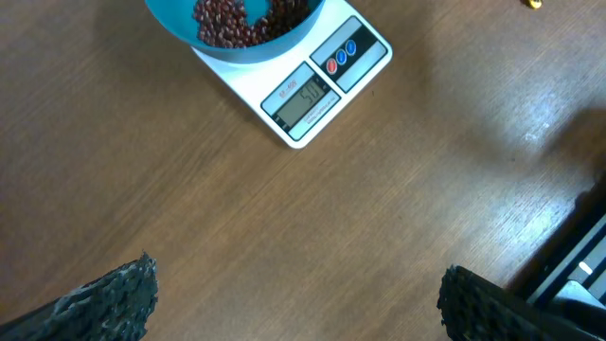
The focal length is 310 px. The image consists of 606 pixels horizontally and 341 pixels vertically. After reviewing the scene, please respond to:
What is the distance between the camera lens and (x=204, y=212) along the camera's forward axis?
1.081 ft

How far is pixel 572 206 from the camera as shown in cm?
32.2

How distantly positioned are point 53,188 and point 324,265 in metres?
0.310

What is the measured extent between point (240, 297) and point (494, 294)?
0.286 meters

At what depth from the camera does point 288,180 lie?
33.1cm

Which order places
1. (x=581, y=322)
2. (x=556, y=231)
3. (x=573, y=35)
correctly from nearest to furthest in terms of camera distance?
1. (x=581, y=322)
2. (x=556, y=231)
3. (x=573, y=35)

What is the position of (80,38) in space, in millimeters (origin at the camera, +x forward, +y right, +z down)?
(359, -263, -157)

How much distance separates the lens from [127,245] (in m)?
0.327

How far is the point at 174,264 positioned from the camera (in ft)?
1.062

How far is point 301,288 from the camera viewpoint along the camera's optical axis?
0.318 meters

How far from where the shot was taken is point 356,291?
1.037 feet

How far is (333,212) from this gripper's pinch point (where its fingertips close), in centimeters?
23.3

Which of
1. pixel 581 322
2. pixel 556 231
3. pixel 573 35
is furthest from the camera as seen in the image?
pixel 573 35

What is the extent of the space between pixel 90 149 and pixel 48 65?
116mm

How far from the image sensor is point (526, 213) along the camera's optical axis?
1.055 ft

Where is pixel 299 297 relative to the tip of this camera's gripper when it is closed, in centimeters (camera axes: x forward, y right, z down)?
(22.1, -0.3, 9.7)

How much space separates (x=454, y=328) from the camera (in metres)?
0.091

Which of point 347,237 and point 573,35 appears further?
point 573,35

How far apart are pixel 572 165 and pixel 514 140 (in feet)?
0.215

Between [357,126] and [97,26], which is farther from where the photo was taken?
[97,26]

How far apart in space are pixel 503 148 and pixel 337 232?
0.201 metres

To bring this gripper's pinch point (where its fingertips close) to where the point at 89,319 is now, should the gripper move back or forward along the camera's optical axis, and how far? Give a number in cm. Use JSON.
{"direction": "back", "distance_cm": 2.9}

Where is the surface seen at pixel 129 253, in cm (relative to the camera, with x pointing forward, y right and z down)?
(32.6, -18.7, 8.8)

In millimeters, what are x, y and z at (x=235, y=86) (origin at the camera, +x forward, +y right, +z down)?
(321, -72, -88)

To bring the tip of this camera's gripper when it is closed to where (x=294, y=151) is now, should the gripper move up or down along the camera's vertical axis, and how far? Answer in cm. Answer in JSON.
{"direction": "up", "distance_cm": 5.5}

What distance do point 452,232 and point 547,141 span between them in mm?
146
